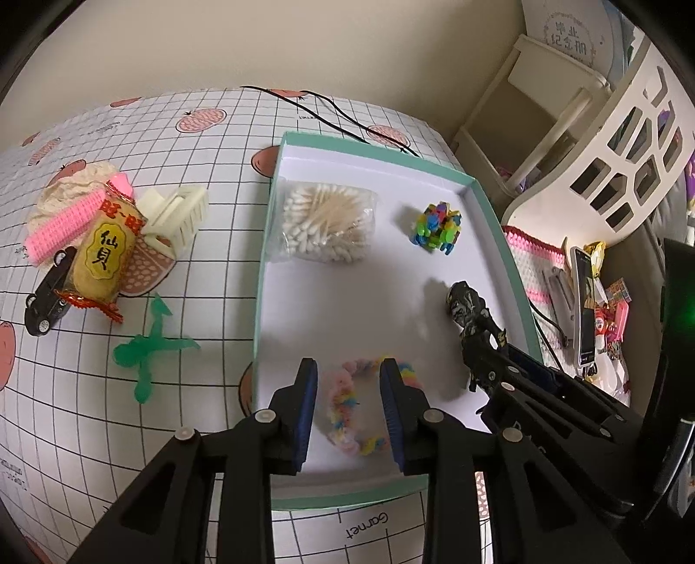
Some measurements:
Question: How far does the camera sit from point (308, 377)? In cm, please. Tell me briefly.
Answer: Its depth is about 10.1 cm.

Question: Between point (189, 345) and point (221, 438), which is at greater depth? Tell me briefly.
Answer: I'd go with point (189, 345).

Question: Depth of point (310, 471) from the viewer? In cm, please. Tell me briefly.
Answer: About 13.3 cm from the camera.

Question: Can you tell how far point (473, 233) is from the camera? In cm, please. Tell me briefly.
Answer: Roughly 27.2 cm.

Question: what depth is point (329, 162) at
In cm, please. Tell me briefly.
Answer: Roughly 25.0 cm from the viewpoint.

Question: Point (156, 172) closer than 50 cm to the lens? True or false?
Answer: true

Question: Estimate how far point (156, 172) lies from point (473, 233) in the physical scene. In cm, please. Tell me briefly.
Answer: Looks like 34.6 cm.

